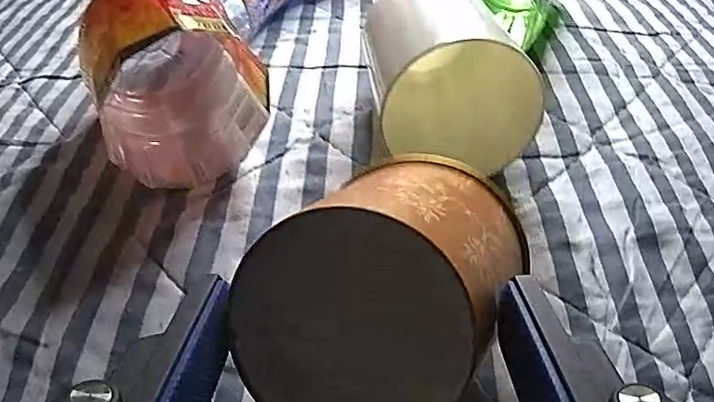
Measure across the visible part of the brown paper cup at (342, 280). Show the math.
Physical span ≈ 4.9 cm
Endpoints: (261, 237), (482, 355)
Span in pixels = √((482 - 261)² + (355 - 237)²) = 251 px
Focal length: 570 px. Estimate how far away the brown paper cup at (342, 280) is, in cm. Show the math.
Depth = focal length × physical span / span in pixels = 570 × 4.9 / 251 = 11.1 cm
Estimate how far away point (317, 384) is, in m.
0.103
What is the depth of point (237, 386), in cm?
17.8
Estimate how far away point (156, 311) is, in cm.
20.1
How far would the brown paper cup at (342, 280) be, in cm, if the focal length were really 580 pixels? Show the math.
Depth = focal length × physical span / span in pixels = 580 × 4.9 / 251 = 11.3 cm
